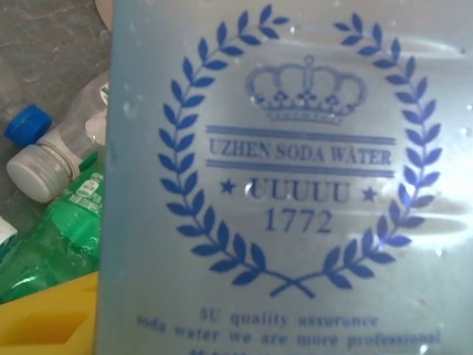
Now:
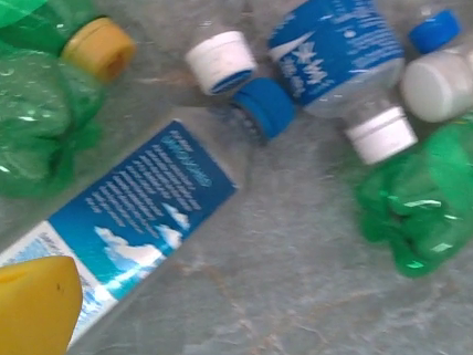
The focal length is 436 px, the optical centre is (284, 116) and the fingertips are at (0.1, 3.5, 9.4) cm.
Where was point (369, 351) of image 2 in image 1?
out of view
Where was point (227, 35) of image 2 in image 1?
out of view
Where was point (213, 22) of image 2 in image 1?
out of view
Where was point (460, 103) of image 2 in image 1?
[55, 182]
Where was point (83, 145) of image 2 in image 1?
out of view
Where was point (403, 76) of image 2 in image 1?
[7, 174]
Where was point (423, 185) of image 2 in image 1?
[16, 270]
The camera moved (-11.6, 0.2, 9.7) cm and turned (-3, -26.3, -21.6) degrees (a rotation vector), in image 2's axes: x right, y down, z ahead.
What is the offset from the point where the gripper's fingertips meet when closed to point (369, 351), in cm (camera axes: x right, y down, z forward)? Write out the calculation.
Match in image 1: out of view, so can't triangulate
Depth by eye ≈ 23.2 cm
Right of the camera = (x − centre x) × depth ÷ focal length = (369 − 284) × 23.2 ÷ 436 = 4.5 cm
Down from the camera = (y − centre y) × depth ÷ focal length = (351 − 116) × 23.2 ÷ 436 = 12.5 cm
From the fingertips = (right, down, depth) − fingertips = (4.5, 12.5, 23.2) − (0.1, 3.5, 9.4) = (4.4, 9.0, 13.8) cm
Between the fingers? no
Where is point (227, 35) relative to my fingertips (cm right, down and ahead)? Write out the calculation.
Match in image 1: out of view, so can't triangulate
Depth by eye ≈ 21.3 cm
Right of the camera = (x − centre x) × depth ÷ focal length = (227 − 284) × 21.3 ÷ 436 = -2.8 cm
Down from the camera = (y − centre y) × depth ÷ focal length = (35 − 116) × 21.3 ÷ 436 = -4.0 cm
From the fingertips = (right, down, depth) − fingertips = (-2.8, -4.0, 21.3) − (0.1, 3.5, 9.4) = (-2.9, -7.5, 11.9) cm
Between the fingers? no
